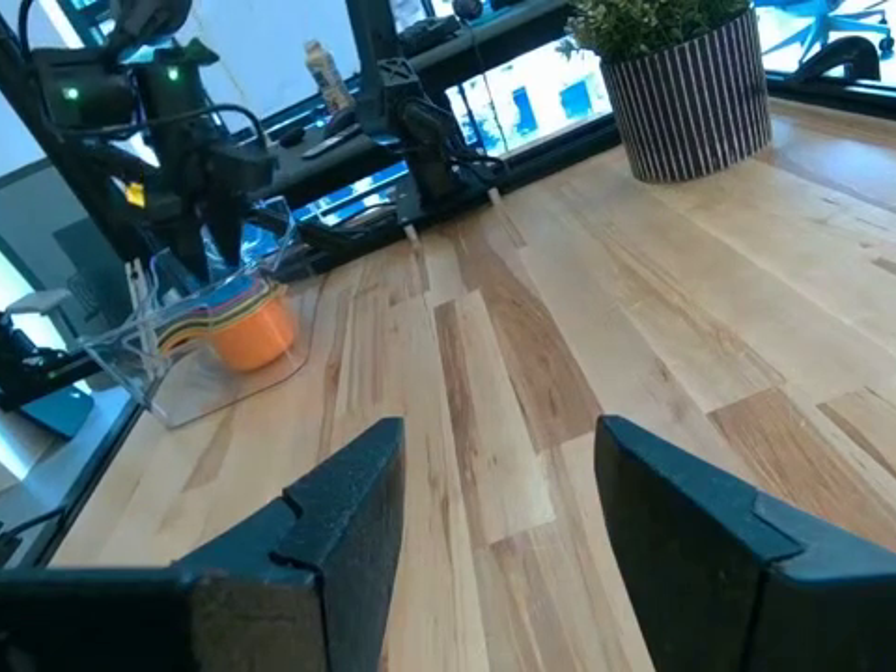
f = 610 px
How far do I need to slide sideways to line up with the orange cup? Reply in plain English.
For the orange cup: 7 inches to the left.
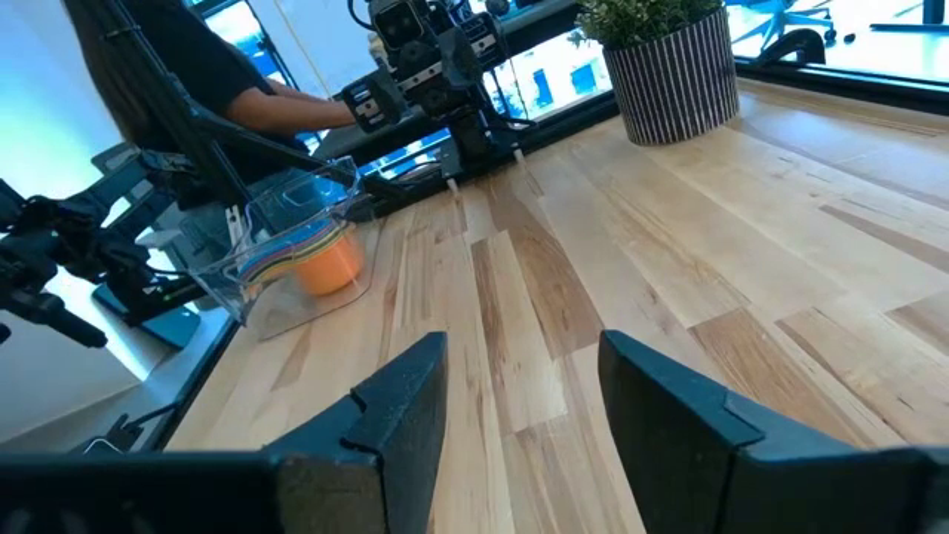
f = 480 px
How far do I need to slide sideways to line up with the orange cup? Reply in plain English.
For the orange cup: 7 inches to the left.
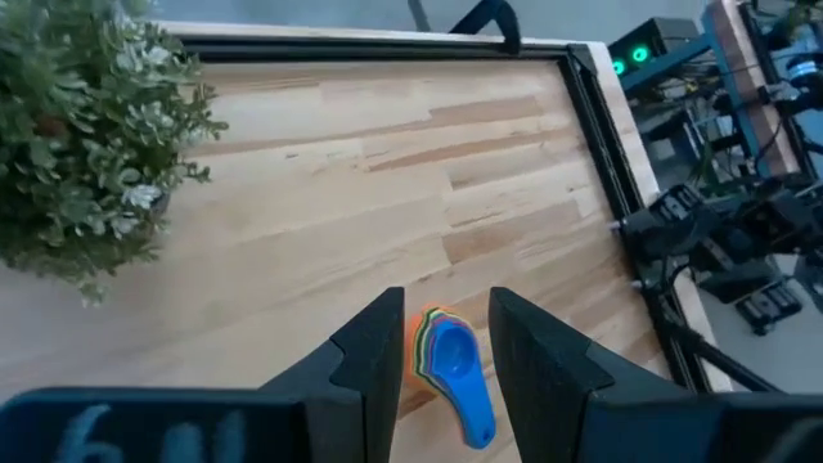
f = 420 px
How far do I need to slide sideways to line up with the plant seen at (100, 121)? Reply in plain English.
For the plant seen at (100, 121): 6 inches to the left.
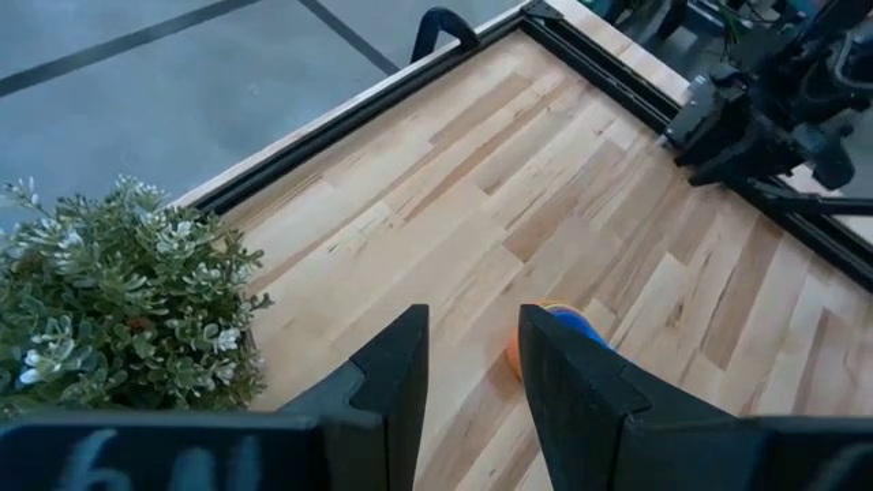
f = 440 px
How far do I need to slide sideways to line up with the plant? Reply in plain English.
For the plant: 7 inches to the left.
